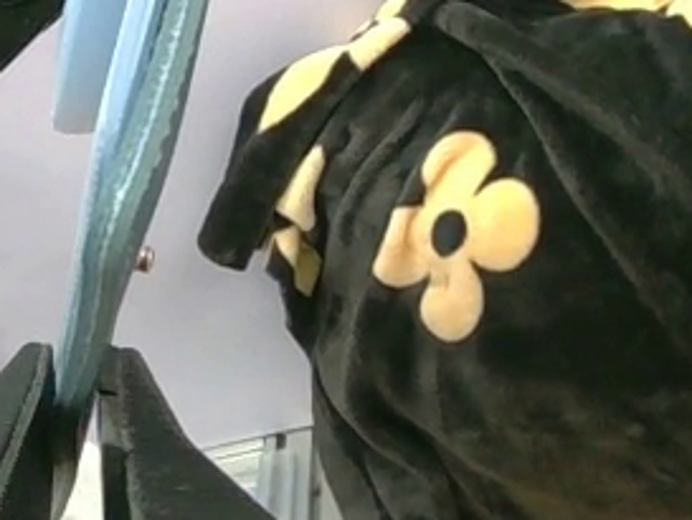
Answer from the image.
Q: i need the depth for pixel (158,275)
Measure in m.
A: 0.814 metres
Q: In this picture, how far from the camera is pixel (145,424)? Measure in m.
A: 0.111 metres
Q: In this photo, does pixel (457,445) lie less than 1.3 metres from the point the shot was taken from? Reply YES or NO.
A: YES
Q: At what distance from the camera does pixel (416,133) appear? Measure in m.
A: 0.638 metres
